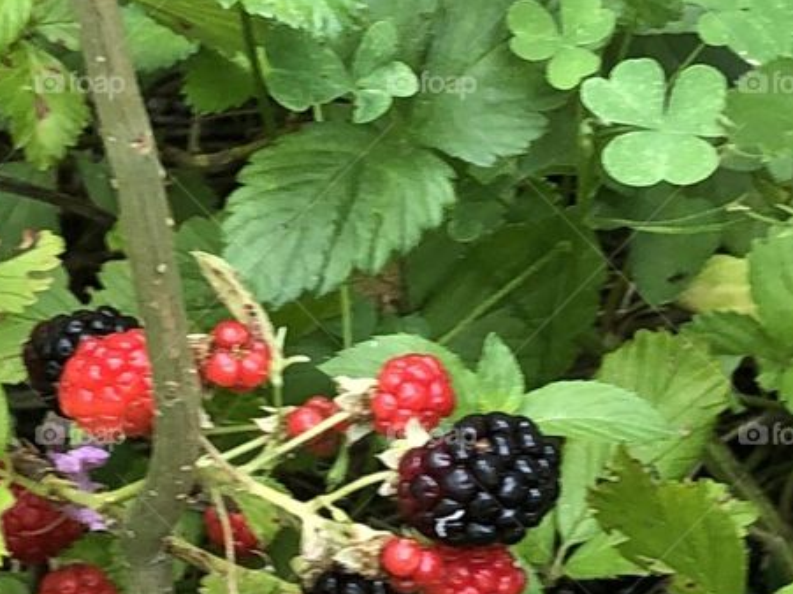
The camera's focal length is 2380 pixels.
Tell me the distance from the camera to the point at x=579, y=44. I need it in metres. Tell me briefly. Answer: Depth: 0.339 m.
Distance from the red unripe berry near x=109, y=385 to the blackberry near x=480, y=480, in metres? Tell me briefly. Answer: Looks like 0.052 m.
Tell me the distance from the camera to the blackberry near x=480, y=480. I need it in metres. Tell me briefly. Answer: Roughly 0.298 m.
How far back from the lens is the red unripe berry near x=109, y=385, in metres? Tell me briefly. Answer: Approximately 0.312 m.
